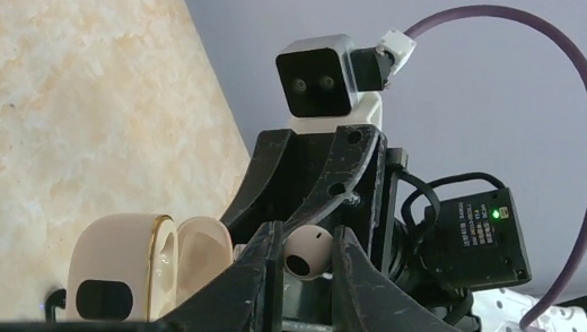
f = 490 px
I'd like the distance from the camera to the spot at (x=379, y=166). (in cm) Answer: 24.2 cm
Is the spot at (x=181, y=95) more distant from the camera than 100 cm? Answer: No
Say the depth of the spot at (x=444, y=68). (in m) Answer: 0.650 m
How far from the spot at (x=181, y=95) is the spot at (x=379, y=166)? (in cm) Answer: 39.4 cm
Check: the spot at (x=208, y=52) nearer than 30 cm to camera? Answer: No
